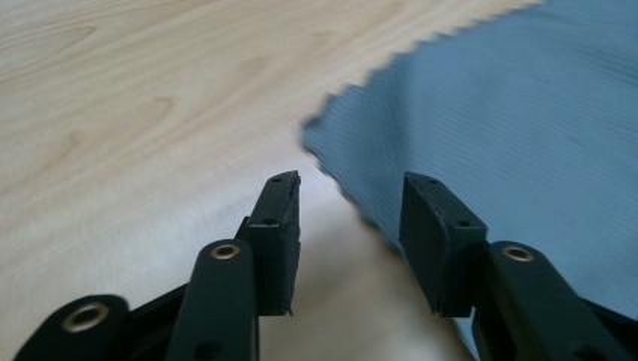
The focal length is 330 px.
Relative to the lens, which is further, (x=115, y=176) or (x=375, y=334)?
(x=115, y=176)

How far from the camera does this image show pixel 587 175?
0.469ft

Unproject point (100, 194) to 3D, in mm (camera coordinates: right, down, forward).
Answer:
(-89, 6, 132)

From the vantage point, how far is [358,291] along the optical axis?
0.395ft

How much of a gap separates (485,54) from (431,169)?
77 mm

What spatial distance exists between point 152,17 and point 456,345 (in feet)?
0.685

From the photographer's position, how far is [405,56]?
168mm

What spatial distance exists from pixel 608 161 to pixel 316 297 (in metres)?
0.143

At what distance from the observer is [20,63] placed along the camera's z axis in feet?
0.517

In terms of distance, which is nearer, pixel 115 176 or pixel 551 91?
pixel 115 176

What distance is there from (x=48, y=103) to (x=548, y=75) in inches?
9.56

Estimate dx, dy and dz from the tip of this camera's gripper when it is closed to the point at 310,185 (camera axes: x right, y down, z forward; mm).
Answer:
(-13, -5, 23)

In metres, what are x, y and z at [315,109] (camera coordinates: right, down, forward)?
(-0.002, -0.034, 0.153)

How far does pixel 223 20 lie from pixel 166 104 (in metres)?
0.059

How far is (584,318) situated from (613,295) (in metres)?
0.100

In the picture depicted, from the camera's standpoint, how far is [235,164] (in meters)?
0.140

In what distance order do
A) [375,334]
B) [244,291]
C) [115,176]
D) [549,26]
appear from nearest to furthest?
[244,291]
[375,334]
[115,176]
[549,26]

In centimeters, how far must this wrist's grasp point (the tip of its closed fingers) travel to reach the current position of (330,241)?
2.2

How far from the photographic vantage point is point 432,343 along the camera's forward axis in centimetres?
11.4

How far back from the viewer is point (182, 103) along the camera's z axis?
15.2 centimetres

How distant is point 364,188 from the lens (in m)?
0.137

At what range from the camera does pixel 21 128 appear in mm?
144

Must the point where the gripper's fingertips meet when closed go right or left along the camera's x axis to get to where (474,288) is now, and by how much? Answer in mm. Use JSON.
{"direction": "right", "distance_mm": 26}

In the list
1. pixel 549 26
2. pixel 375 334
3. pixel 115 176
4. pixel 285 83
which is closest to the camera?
pixel 375 334

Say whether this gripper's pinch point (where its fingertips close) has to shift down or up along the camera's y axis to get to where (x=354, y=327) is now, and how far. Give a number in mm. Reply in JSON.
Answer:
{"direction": "down", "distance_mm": 44}

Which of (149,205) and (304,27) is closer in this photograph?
(149,205)

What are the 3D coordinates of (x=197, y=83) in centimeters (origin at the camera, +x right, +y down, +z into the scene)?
(-5.8, -4.7, 15.7)
